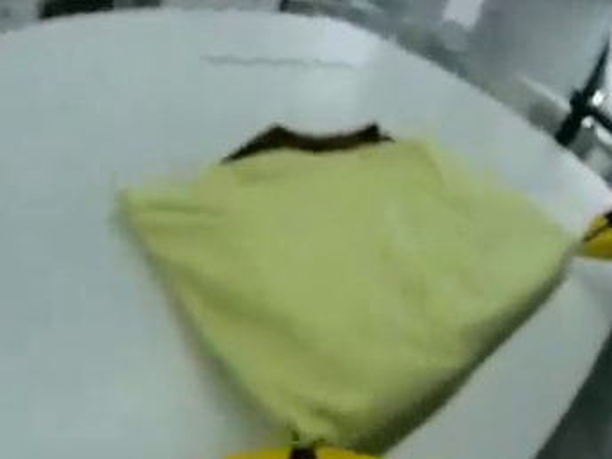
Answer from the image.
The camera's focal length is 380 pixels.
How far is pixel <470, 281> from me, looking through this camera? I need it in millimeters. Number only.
231
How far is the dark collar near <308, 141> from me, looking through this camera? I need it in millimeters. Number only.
318
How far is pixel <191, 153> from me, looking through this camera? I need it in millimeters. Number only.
298
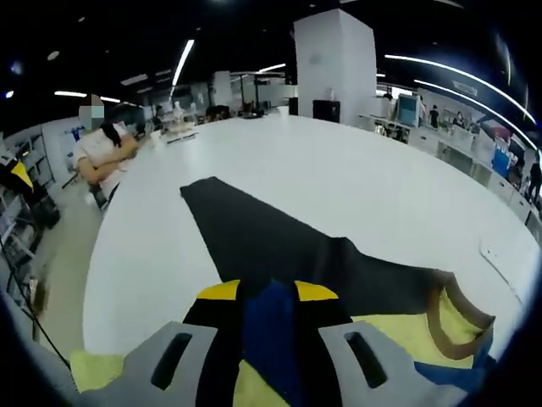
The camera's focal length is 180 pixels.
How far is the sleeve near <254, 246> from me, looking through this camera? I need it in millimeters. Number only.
214
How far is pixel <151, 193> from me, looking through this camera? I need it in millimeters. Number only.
349
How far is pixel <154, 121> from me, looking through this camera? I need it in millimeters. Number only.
4477
